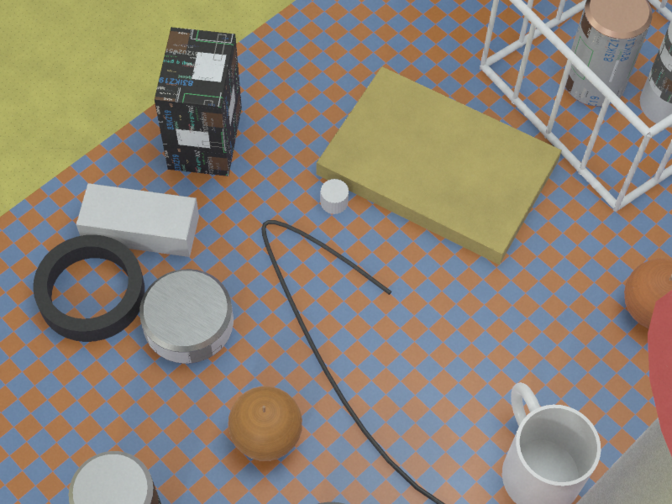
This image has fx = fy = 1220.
[request] i need the depth for the can @ 608,46
In millimetres, please. Digits only.
[reply] 1193
[request] Are the camera and the cap @ 334,196 separated by more than 500 mm? Write 1 for yes and 0 for no.
[reply] 1
[request] How far into the scene is the surface at 97,303, counting from the camera, in millimetres? Digits only.
[reply] 1167
